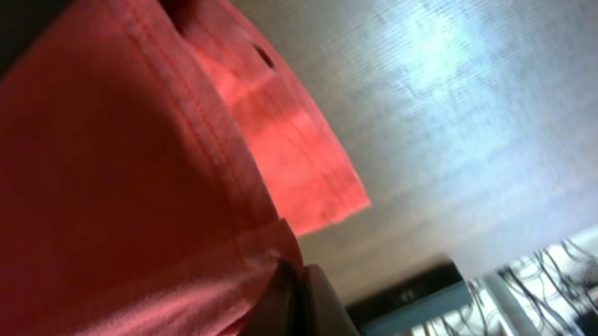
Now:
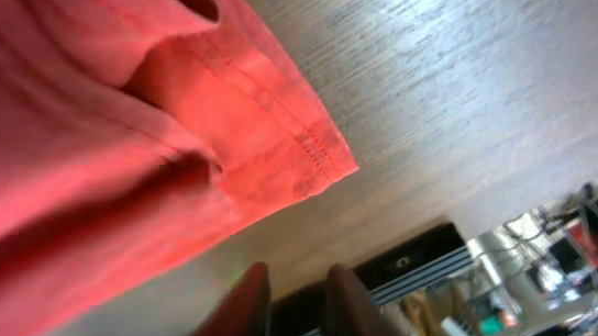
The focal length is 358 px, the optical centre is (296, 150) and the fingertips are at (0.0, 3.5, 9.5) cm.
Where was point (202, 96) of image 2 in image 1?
[266, 141]
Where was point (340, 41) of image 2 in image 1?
[360, 109]
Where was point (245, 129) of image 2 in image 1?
[290, 168]
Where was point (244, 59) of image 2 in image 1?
[294, 118]
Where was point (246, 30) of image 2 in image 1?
[298, 98]
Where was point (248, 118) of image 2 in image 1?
[293, 160]
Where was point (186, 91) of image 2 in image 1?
[256, 138]
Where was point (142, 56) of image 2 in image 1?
[231, 108]
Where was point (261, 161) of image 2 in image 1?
[297, 193]
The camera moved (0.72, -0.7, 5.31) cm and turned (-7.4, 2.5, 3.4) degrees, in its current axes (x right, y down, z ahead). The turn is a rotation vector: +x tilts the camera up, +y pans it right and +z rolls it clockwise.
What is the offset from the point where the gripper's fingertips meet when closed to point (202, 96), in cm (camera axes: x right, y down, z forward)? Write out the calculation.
Match in image 1: (266, 141)
Lens distortion: small
Corrected for the turn = (266, 141) rotated by (7.4, -2.5, -3.4) degrees = (248, 96)
Disparity in x = 248 - 202 = 46 px
Pixels from centre = 248 - 296 = -48 px
Depth = (focal length * move right - pixels from centre * move ahead) / disparity = (358 * 0.72 - (-48) * 5.31) / 46 = (257.76 - (-254.88)) / 46 = 512.64 / 46 = 11.1 cm
Right of the camera = (x - centre x) * depth / focal length = (202 - 296) * 11.1 / 358 = -2.9 cm
Down from the camera = (y - centre y) * depth / focal length = (96 - 150) * 11.1 / 358 = -1.7 cm
From the fingertips = (right, down, depth) - fingertips = (-2.9, -1.7, 11.1) - (0.0, 3.5, 9.5) = (-2.9, -5.2, 1.6) cm
Between the fingers? no
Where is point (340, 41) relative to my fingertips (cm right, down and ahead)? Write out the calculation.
Match in image 1: (360, 109)
Lens distortion: small, but the parallax is too slight for a reliable depth
Estimated depth ≈ 12.8 cm
Right of the camera = (x - centre x) * depth / focal length = (340 - 296) * 12.8 / 358 = 1.6 cm
Down from the camera = (y - centre y) * depth / focal length = (41 - 150) * 12.8 / 358 = -3.9 cm
From the fingertips = (right, down, depth) - fingertips = (1.6, -3.9, 12.8) - (0.0, 3.5, 9.5) = (1.6, -7.4, 3.3) cm
Between the fingers? no
